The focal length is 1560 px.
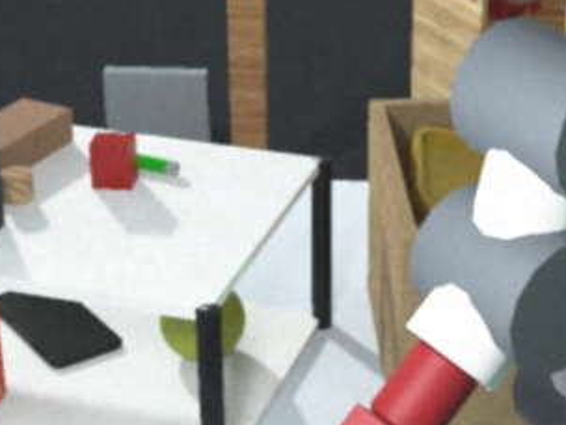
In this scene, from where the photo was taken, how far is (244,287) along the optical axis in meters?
1.693

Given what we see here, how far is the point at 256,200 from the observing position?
1455mm

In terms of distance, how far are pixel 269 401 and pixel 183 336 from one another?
0.341 feet

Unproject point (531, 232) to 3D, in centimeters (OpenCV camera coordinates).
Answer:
(16.0, 1.3, 99.8)

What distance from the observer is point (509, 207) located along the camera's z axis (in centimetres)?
100.1

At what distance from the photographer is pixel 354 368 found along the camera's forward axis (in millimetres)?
1546

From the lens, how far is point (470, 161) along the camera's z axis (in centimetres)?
153.8

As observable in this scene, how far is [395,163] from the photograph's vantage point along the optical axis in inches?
57.18

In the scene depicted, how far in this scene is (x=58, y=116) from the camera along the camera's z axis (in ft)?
5.078

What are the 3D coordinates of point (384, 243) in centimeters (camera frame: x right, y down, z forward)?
(9.6, 2.9, 147.7)

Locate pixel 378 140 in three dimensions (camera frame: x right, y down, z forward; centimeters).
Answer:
(9.2, -6.9, 150.1)

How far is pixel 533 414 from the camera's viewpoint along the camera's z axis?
117.0cm

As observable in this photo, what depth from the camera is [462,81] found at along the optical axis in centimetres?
102.0
